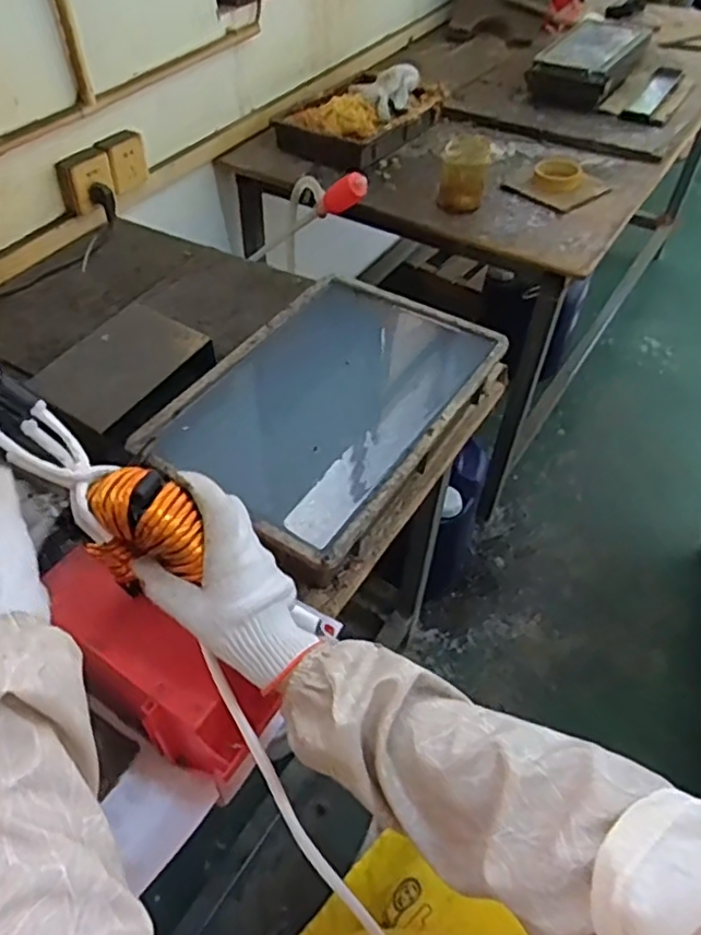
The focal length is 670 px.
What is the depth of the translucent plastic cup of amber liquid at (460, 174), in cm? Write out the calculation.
Edge pixels: (468, 134), (460, 214)
True size ≈ 15.2 cm
Size in the image = √((468 − 460)² + (214 − 134)²) = 80 px
Depth = focal length × true size / size in the image = 670 × 15.2 / 80 = 127.3 cm
